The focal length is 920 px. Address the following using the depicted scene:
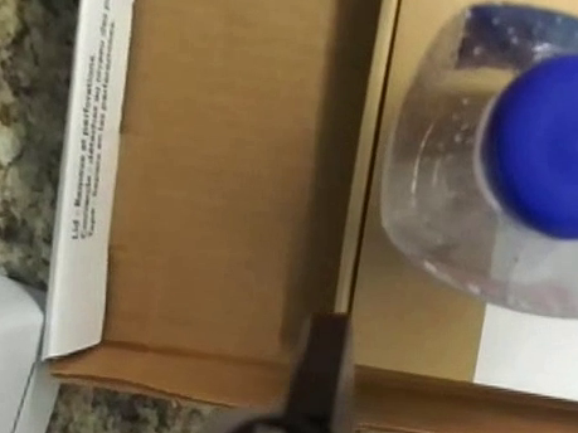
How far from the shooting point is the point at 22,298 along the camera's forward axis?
34.9 cm

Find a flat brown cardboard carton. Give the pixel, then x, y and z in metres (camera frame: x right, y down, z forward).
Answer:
(431,344), at (0.051, 0.045, 0.323)

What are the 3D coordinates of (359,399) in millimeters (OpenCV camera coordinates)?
(25, 66, 329)

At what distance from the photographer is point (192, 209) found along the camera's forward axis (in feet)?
1.191

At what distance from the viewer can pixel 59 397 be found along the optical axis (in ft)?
1.239

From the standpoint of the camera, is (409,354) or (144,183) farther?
(144,183)

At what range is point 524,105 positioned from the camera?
0.143m

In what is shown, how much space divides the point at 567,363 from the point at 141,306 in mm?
163

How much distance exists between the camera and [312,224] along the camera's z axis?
35.5cm

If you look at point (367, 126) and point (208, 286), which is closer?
point (367, 126)

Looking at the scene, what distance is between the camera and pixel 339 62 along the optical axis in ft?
1.158

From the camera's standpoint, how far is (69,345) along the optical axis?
347 mm

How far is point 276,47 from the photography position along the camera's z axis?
357 mm

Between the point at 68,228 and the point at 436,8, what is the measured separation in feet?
0.489

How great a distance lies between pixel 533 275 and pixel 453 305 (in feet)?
0.474

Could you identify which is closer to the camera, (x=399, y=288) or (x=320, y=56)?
(x=399, y=288)

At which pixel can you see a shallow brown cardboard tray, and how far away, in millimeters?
(229, 123), 360 millimeters

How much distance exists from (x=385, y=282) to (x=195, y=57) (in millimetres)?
113

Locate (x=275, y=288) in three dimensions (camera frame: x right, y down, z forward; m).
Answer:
(-0.005, 0.028, 0.358)
